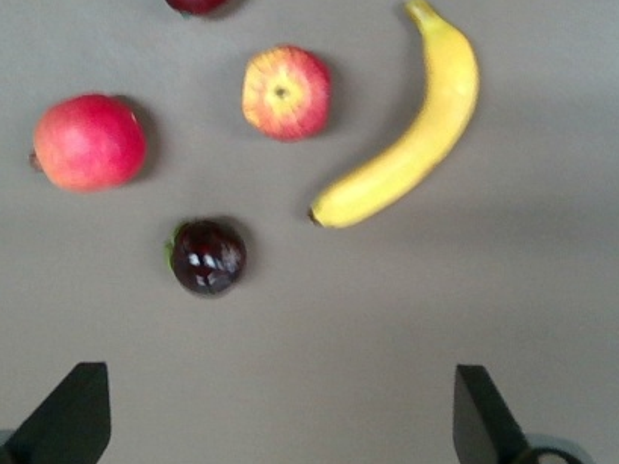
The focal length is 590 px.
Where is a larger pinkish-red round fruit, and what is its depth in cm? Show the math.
Location: (90, 142)
Endpoints: (32, 142), (147, 142)
Span in pixels = 147 - 32 = 115 px
Physical span: about 8.1 cm
Distance from the camera = focal length * physical span / span in pixels = 590 * 8.1 / 115 = 41.6 cm
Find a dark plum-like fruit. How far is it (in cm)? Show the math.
Location: (208, 256)
Endpoints: (207, 219), (207, 295)
Span in pixels = 295 - 219 = 76 px
Physical span: about 5.9 cm
Distance from the camera = focal length * physical span / span in pixels = 590 * 5.9 / 76 = 45.8 cm
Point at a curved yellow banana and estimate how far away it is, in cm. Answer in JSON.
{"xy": [412, 130], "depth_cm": 44.6}
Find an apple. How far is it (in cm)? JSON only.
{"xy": [285, 92], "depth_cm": 41.4}
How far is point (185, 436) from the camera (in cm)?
52.6
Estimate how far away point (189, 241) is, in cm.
45.1
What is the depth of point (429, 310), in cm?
50.1
